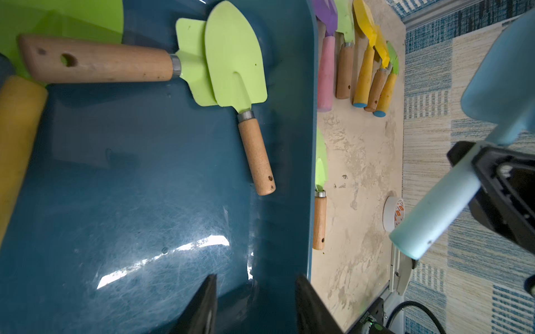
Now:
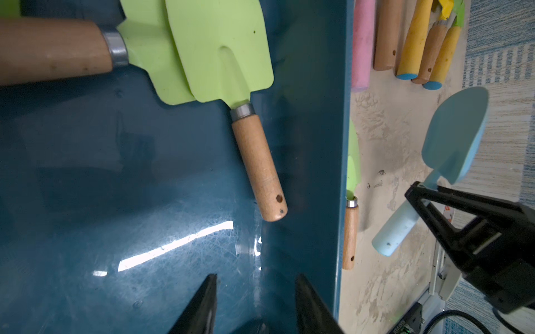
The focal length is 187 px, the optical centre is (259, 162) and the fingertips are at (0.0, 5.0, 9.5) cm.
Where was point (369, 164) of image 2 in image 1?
[334, 169]
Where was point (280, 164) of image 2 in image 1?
[270, 155]
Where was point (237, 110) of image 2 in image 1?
[243, 115]
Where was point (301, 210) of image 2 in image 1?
[285, 193]
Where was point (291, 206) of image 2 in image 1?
[278, 185]
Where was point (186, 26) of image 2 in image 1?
[216, 57]
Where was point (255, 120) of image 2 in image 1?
[254, 122]
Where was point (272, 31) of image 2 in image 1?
[267, 65]
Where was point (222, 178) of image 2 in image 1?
[229, 162]
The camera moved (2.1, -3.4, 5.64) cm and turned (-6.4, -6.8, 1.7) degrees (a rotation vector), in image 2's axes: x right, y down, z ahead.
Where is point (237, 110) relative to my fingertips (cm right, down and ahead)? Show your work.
In image 1: (243, 115)
Lens distortion: small
Corrected for the turn = (243, 115) rotated by (6.4, 6.8, -1.7) degrees = (263, 92)
Disparity in x = 263 − 237 = 26 px
Pixels from centre = 263 − 259 = 4 px
Depth = (focal length × move right − pixels from centre × move ahead) ÷ disparity = (187 × 2.1 − 4 × 5.64) ÷ 26 = (392.7 − 22.56) ÷ 26 = 370.14 ÷ 26 = 14.2 cm
Right of the camera ≈ -1.6 cm
Down from the camera ≈ -3.6 cm
Offset = (right, down, depth) − fingertips = (-1.6, -3.6, 14.2) − (0.0, 5.0, 9.5) = (-1.6, -8.6, 4.7) cm
Is that point where the fingertips would close? no
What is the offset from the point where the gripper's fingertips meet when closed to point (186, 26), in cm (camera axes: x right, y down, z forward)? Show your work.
In image 1: (216, 57)
Lens distortion: small
Corrected for the turn = (216, 57) rotated by (6.4, 6.8, -1.7) degrees = (233, 31)
Disparity in x = 233 − 186 = 47 px
Pixels from centre = 233 − 259 = -26 px
Depth = (focal length × move right − pixels from centre × move ahead) ÷ disparity = (187 × 2.1 − (-26) × 5.64) ÷ 47 = (392.7 − (-146.64)) ÷ 47 = 539.34 ÷ 47 = 11.5 cm
Right of the camera ≈ -4.4 cm
Down from the camera ≈ -7.8 cm
Offset = (right, down, depth) − fingertips = (-4.4, -7.8, 11.5) − (0.0, 5.0, 9.5) = (-4.4, -12.8, 2.0) cm
Is that point where the fingertips would close? no
